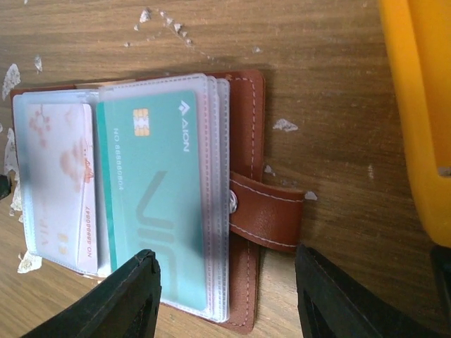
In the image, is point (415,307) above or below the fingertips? Below.
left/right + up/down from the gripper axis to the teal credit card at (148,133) Left 3cm, up 4cm.
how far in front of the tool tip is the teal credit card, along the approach 3cm.
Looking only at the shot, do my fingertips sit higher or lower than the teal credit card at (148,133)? Lower.
